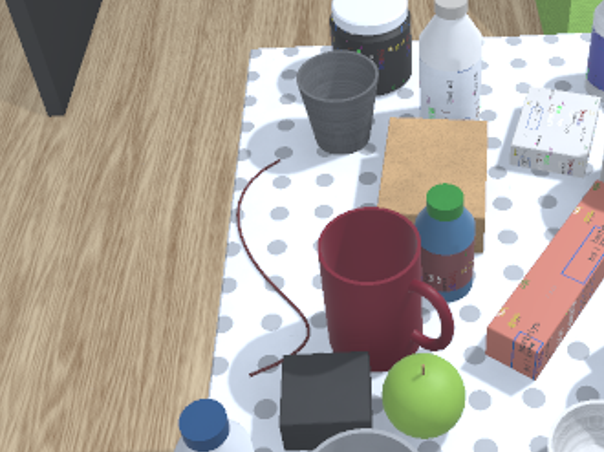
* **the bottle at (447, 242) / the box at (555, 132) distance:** 0.217m.
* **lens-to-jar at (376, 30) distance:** 0.943m.
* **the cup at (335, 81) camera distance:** 0.958m.
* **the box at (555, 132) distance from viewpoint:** 0.904m.
